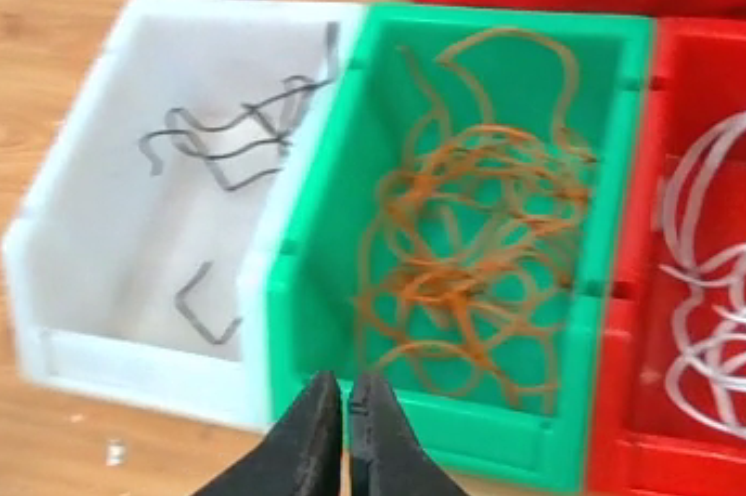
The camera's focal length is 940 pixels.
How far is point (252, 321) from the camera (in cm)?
34.9
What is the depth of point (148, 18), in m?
0.43
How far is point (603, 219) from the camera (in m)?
0.33
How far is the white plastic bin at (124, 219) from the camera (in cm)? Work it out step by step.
Real size: about 18.3 cm
Opposite edges: (120, 400), (211, 1)
Size in the image = sqrt((211 - 120)^2 + (400 - 1)^2) = 409 px
Depth = focal length * real size / size in the image = 940 * 18.3 / 409 = 42.1 cm
